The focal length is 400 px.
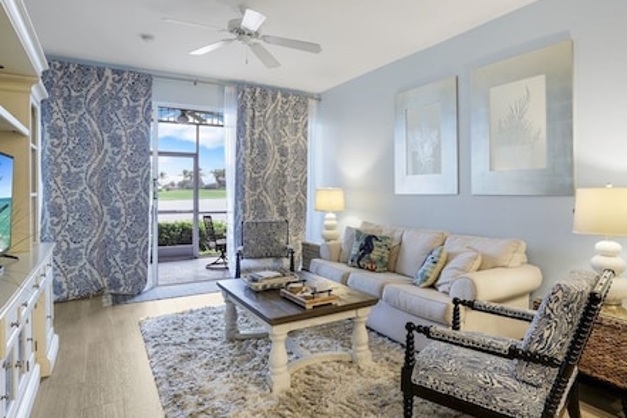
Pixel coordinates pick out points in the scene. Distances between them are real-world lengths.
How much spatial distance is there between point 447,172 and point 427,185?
12.1 inches

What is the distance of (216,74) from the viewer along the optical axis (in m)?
5.35

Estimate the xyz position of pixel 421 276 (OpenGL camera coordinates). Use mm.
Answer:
(922, -564, -3262)

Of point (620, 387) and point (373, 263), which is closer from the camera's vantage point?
point (620, 387)

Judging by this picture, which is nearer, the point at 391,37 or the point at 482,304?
the point at 482,304

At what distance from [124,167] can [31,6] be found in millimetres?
1990

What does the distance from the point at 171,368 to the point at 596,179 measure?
11.0 ft

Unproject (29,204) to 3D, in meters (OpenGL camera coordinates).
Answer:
(-2.14, 0.05, -3.26)

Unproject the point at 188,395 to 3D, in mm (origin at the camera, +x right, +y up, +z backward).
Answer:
(-751, -1146, -2563)

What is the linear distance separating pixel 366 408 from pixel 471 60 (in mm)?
3130

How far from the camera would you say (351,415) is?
225 cm

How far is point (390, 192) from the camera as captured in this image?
15.8 ft

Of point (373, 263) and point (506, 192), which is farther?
point (373, 263)

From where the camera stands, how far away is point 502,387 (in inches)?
68.6

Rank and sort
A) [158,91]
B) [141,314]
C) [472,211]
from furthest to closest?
[158,91] → [141,314] → [472,211]

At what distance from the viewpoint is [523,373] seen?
171 cm

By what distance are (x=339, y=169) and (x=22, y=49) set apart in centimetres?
398

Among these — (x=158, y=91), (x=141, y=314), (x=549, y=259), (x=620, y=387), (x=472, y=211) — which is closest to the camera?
(x=620, y=387)

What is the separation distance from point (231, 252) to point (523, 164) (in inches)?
154

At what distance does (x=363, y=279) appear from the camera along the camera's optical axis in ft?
11.8

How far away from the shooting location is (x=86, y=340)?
3624mm

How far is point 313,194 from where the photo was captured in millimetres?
6354

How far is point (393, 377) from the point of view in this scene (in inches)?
105
